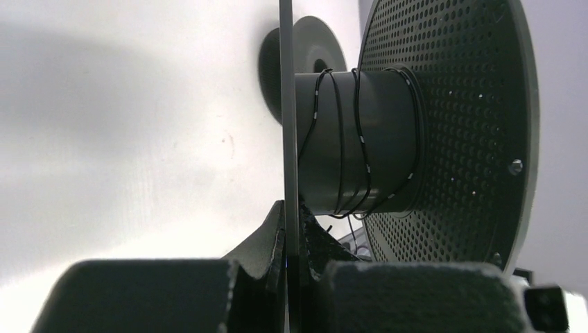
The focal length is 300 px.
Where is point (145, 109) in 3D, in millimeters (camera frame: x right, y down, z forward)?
(-180, -71, 354)

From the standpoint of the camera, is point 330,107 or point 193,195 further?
point 193,195

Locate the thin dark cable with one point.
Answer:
(365, 155)

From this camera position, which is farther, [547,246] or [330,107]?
[547,246]

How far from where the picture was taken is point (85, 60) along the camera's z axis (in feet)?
1.002

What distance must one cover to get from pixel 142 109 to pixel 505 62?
35.9cm

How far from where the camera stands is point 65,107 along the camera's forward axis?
0.955 feet

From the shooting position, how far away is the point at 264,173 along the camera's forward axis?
0.511 m

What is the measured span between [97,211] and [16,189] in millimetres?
68

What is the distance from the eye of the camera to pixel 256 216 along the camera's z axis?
0.494 metres

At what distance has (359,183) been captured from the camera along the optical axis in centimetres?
15.0

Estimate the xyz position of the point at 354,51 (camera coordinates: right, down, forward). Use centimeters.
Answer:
(15.0, -31.4, 80.1)

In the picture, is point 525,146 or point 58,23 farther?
point 58,23

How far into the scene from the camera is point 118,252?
32.6 centimetres

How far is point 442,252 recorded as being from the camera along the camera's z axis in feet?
0.412

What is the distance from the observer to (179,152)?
38.9 cm

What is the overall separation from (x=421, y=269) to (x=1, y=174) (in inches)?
13.64

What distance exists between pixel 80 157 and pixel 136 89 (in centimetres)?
9.8
